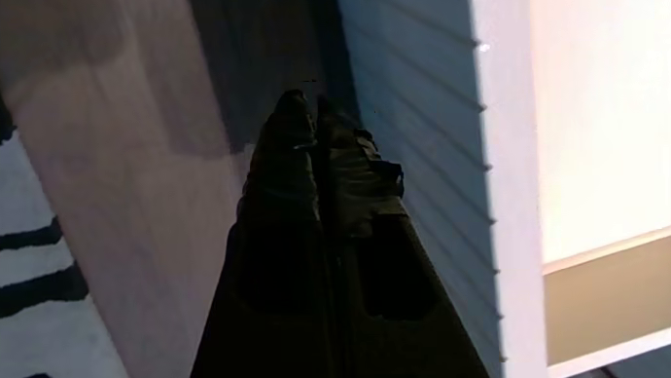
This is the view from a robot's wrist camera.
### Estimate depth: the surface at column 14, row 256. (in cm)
The camera is 59.4 centimetres from the surface at column 14, row 256.

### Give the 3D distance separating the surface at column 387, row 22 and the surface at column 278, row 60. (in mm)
I'd say 367 millimetres.

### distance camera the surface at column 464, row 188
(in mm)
Its depth is about 231 millimetres.

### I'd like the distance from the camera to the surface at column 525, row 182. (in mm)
Close to 217 millimetres.

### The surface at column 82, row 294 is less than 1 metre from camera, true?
yes

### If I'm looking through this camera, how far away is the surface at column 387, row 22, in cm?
Roughly 25.0 centimetres.

